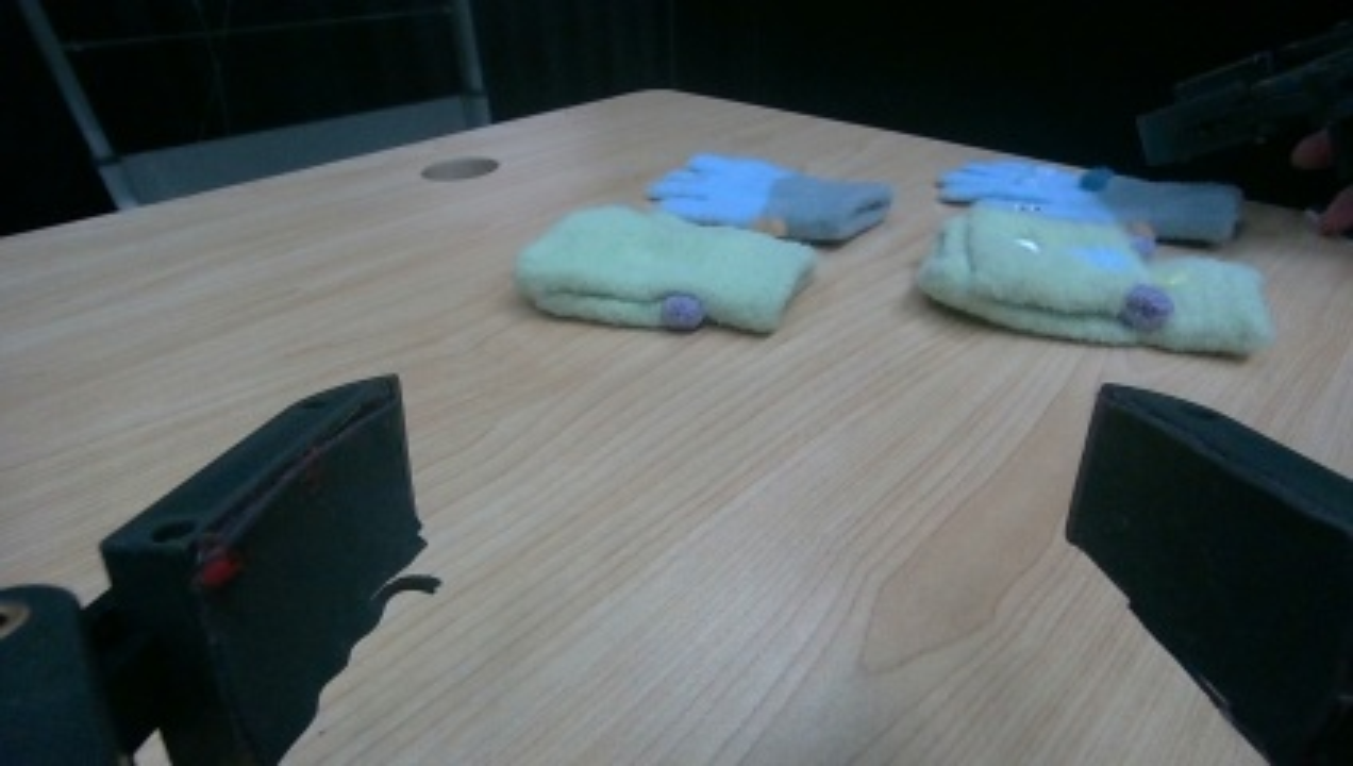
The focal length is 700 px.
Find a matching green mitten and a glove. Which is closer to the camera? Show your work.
Matching green mitten: pixel (627, 266), depth ≈ 27.0 cm
Glove: pixel (738, 193), depth ≈ 36.2 cm
Comparison: 27.0 < 36.2
Answer: matching green mitten
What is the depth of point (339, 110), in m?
1.518
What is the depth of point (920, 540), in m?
0.174
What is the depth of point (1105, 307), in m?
0.242
